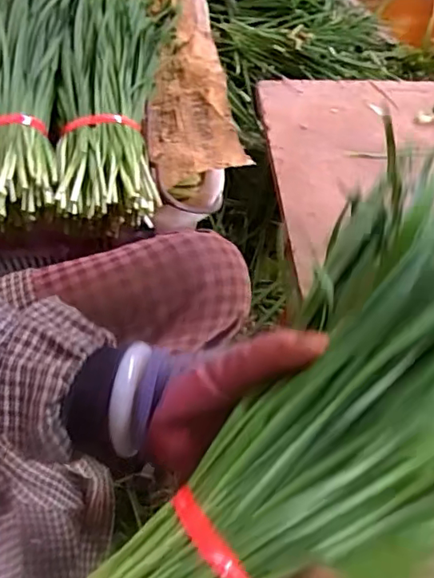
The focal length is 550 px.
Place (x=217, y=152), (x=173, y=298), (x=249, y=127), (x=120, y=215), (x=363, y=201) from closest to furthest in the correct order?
(x=363, y=201), (x=173, y=298), (x=120, y=215), (x=217, y=152), (x=249, y=127)

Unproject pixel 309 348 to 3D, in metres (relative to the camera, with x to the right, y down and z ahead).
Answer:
(0.052, 0.033, 0.320)

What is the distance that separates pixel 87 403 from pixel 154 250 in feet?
0.48

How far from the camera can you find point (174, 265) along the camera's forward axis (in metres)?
0.47

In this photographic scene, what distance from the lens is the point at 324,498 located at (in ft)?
0.92

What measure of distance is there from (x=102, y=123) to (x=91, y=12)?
226 mm

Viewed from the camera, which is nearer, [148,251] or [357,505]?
[357,505]

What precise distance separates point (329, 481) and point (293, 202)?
43.0cm

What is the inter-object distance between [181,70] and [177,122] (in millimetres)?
89

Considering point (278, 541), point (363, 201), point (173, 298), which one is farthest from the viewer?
point (173, 298)

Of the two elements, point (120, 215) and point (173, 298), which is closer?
point (173, 298)

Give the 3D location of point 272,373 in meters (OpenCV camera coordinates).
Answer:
(0.031, 0.048, 0.329)

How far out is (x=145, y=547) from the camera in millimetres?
305

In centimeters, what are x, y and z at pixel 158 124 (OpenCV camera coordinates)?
(-7.7, -21.7, 70.8)

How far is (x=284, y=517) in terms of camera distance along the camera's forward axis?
0.922 feet

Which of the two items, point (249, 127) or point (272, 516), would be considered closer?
point (272, 516)

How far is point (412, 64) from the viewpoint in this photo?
1.04m

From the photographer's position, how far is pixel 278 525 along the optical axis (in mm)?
281

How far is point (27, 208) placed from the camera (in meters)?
0.56

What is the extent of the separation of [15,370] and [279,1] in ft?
3.11

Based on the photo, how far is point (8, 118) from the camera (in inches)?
23.04

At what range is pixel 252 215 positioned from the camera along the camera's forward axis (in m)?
1.05
